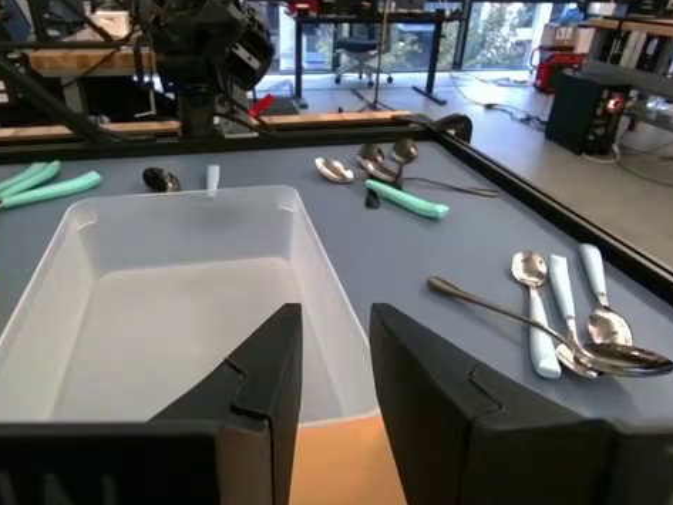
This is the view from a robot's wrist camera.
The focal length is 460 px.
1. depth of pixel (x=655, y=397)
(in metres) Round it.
0.30 metres from the camera.
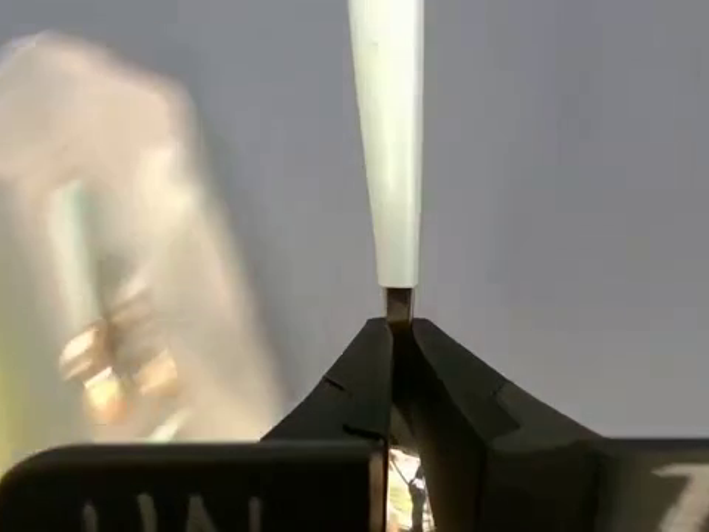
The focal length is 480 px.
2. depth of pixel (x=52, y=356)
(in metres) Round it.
0.33 metres from the camera.
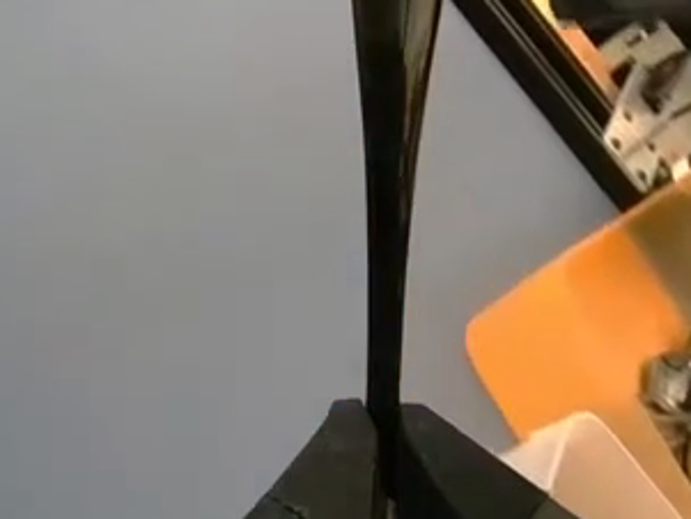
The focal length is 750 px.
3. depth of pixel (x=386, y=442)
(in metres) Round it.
0.09 metres from the camera.
